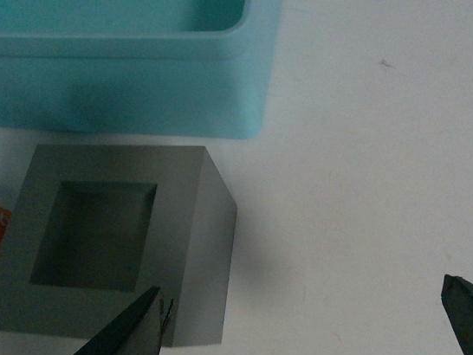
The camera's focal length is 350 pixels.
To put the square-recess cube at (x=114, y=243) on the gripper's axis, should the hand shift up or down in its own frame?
down
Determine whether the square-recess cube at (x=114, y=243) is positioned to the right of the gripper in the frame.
no
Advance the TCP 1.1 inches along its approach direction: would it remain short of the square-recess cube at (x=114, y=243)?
yes
